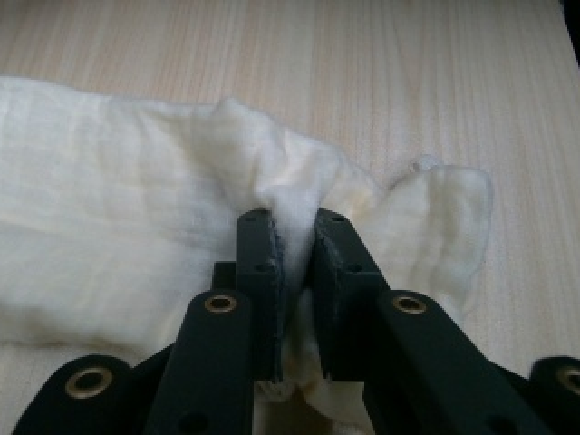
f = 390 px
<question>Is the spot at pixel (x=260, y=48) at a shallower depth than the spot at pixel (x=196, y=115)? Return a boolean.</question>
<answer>false</answer>
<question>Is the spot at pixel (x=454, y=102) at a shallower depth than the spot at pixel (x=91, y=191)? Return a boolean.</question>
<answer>false</answer>
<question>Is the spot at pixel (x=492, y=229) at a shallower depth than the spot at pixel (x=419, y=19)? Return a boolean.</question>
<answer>true</answer>
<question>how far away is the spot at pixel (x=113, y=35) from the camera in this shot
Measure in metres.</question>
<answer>0.148 m</answer>
